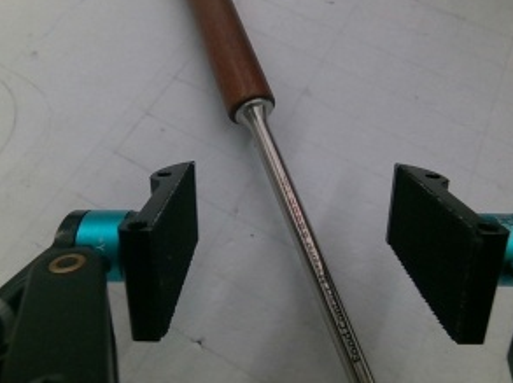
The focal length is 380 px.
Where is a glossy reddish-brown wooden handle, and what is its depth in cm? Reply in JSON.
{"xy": [235, 65], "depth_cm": 13.1}
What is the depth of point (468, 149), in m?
0.14
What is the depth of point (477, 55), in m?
0.17
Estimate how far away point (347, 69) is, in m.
0.16
